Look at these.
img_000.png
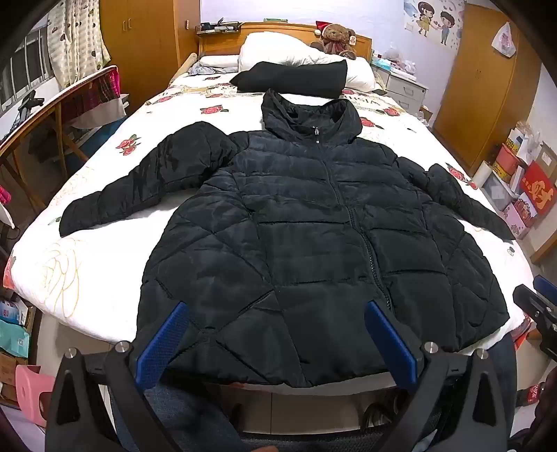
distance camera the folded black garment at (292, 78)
Somewhere near 77.8 cm.
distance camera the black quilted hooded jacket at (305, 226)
Roughly 24.0 cm.
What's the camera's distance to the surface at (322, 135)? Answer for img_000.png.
Somewhere near 45.0 cm.
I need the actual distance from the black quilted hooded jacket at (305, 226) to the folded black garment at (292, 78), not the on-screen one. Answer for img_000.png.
90.0 cm
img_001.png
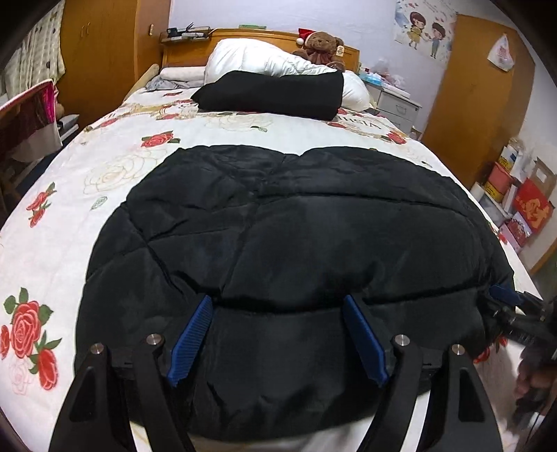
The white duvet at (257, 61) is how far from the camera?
73.5 cm or so.
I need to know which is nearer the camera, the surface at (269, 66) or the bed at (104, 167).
It looks like the bed at (104, 167) is nearer.
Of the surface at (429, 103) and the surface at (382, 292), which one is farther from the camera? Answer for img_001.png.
The surface at (429, 103) lies farther out.
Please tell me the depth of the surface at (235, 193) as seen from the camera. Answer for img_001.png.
Depth: 16.1 cm.
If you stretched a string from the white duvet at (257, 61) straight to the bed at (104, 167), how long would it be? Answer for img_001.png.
approx 82.5 cm
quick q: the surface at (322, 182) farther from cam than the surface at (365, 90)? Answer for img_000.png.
nope
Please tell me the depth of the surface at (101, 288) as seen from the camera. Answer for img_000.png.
The surface at (101, 288) sits about 19.0 cm away.
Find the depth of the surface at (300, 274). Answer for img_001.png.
The depth is 11.7 cm.
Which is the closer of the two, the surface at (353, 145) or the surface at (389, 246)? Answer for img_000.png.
The surface at (389, 246) sits closer.
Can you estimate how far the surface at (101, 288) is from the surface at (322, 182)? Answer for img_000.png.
34.7 cm
